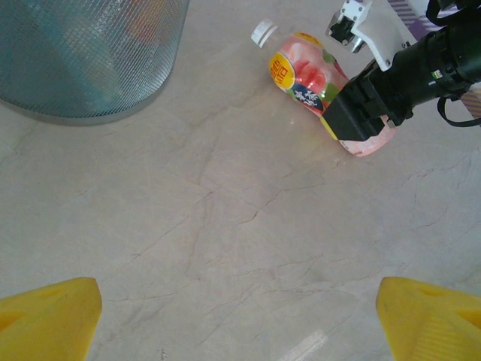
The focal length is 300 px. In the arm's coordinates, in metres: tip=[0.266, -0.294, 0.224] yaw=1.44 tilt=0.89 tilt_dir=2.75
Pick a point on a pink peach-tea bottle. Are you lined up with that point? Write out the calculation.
Pink peach-tea bottle: at (304, 71)
Going straight down, the gripper lands at: (171, 301)
Error right in the image ~ 0.125 m
Error up in the image ~ 0.243 m
Image right, in the arm's axes = (cos(yaw), sin(yaw)) = (cos(1.44), sin(1.44)) = (0.130, 0.991)
Image up, in the arm's axes = (-sin(yaw), cos(yaw)) = (-0.991, 0.130)
Move = error right * image right + error up * image up = 0.125 * (0.130, 0.991) + 0.243 * (-0.991, 0.130) = (-0.225, 0.155) m
Target = tip + move = (0.266, -0.294) + (-0.225, 0.155) = (0.041, -0.139) m
Distance to move = sqrt((-0.225)**2 + 0.155**2) = 0.273 m
Lined up (within 0.02 m)? 0.273 >= 0.02, so no
